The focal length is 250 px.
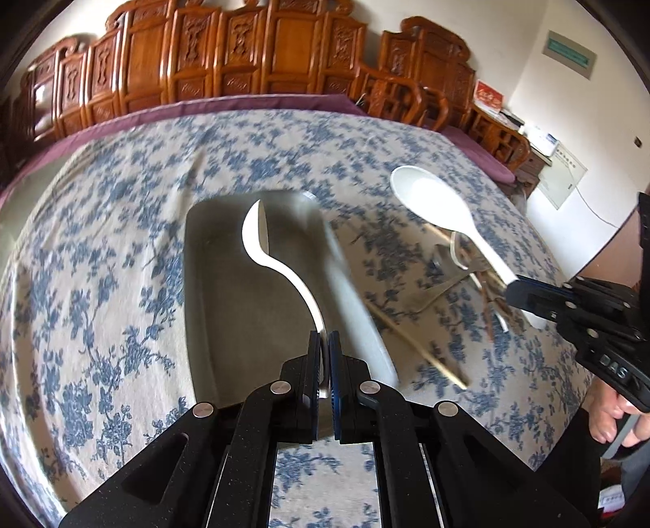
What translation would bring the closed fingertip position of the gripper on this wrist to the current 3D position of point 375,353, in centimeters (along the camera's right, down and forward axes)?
(3.5, 1.8, 3.3)

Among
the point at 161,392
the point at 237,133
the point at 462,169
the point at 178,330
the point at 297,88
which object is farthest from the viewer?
the point at 297,88

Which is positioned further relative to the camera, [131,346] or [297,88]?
[297,88]

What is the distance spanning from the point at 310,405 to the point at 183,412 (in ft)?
0.467

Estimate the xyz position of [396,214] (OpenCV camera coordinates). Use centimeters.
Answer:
(10.0, -8.6, 33.2)

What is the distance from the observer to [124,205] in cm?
25.1

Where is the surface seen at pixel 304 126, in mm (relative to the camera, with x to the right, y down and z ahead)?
(-42, -312, 455)

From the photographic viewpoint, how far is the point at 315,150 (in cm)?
39.7

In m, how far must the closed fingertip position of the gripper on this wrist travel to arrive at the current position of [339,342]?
0.021

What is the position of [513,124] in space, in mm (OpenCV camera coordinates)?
(1354, -1087, 1149)

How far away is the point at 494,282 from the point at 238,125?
536 millimetres

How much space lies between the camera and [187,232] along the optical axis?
184 mm

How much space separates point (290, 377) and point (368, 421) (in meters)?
0.034

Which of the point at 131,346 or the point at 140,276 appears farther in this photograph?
the point at 140,276

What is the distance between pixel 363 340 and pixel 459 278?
17.7 cm

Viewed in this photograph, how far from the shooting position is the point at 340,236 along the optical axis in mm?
283

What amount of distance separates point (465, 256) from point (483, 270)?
0.127 feet

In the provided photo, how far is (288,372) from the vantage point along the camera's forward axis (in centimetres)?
9.3

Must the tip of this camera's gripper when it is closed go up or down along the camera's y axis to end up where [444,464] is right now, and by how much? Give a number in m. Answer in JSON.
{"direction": "down", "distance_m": 0.017}

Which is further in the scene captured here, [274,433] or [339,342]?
[339,342]

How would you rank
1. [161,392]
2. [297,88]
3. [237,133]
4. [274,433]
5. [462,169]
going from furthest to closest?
[297,88]
[462,169]
[237,133]
[161,392]
[274,433]

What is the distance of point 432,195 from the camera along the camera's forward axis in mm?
156

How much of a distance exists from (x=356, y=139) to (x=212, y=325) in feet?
1.484

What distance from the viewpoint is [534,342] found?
0.825 feet

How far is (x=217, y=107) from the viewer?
2.414 feet

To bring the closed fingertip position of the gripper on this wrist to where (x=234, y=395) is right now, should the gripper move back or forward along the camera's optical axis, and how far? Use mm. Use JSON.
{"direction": "forward", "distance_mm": 37}

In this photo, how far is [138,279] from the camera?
0.201 metres
